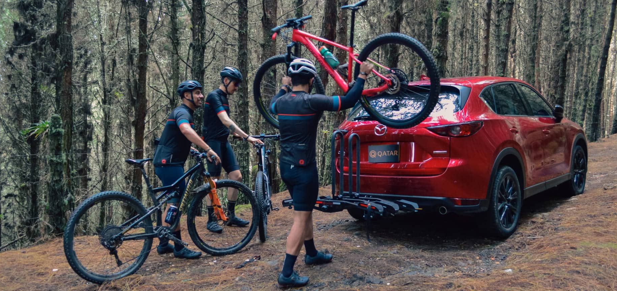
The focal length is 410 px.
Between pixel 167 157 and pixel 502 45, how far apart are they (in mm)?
12140

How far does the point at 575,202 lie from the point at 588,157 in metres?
7.45

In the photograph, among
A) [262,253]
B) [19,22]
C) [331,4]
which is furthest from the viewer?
[19,22]

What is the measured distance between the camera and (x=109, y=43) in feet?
45.5

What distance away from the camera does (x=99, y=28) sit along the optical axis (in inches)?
534

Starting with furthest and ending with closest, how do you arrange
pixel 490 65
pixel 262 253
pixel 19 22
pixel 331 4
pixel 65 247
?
pixel 490 65, pixel 19 22, pixel 331 4, pixel 262 253, pixel 65 247

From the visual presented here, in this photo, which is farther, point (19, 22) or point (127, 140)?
point (127, 140)

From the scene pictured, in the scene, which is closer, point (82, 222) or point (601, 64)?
point (82, 222)

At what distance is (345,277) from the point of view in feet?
12.1

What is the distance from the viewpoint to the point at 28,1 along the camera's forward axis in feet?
36.0

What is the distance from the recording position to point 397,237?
4822mm

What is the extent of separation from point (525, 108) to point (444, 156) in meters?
2.11

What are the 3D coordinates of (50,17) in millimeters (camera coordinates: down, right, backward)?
(-3583, -7232, -11325)

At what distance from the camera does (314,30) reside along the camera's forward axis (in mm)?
14071

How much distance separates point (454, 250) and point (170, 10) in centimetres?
744

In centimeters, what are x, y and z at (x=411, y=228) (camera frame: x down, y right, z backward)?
(106, 131, -516)

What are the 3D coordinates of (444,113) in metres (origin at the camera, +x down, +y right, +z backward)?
(-0.33, 1.41, -4.20)

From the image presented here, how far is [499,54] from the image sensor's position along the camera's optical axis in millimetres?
13439

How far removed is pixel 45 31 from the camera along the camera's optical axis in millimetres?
11280

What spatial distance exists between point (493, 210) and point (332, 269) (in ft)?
6.01

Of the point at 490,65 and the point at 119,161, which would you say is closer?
the point at 119,161

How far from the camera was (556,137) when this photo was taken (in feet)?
19.0

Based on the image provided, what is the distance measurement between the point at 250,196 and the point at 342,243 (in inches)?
48.7
